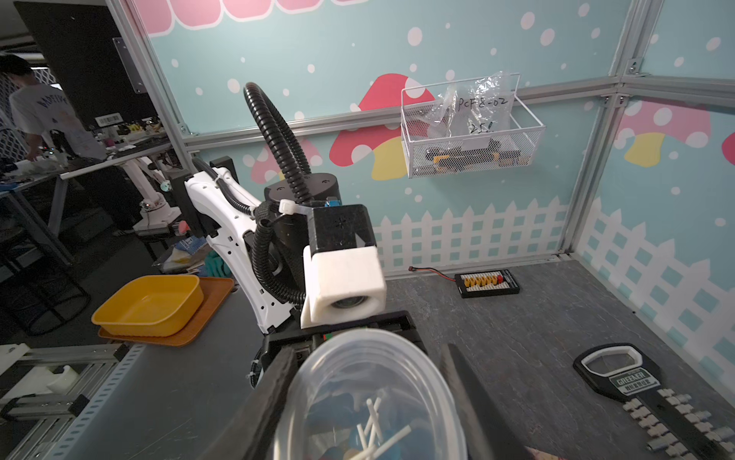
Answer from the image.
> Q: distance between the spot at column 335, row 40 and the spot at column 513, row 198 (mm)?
606 millimetres
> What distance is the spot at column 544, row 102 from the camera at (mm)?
615 millimetres
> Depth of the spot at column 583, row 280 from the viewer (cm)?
66.6 centimetres
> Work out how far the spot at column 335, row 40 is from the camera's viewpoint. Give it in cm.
55.1 centimetres
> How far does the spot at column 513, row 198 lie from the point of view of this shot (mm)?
740 millimetres
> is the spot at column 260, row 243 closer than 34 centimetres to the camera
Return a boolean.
true
